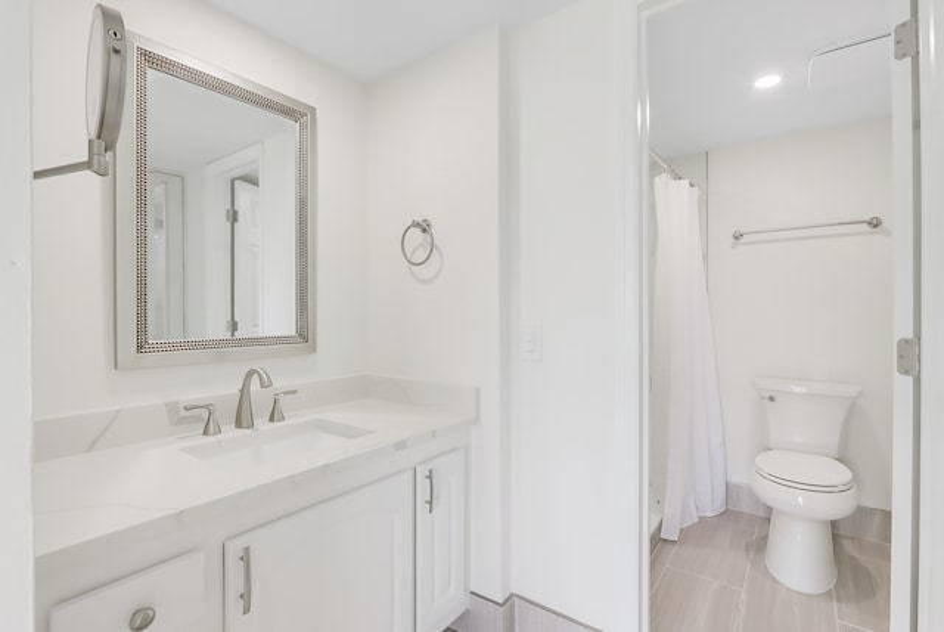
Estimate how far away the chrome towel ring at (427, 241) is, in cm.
175.3
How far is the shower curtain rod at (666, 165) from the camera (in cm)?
243.1
